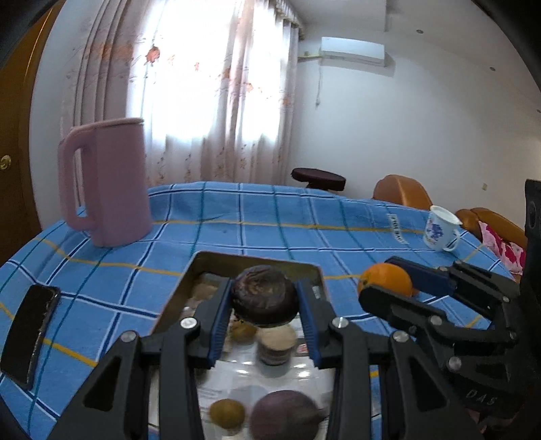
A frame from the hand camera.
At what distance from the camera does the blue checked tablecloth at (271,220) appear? 0.421 m
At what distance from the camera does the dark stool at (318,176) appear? 2.057 m
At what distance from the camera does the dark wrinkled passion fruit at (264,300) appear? 0.101 m
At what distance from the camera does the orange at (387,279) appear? 0.105 m
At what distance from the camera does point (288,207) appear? 0.438 m
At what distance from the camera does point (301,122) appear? 2.369 m
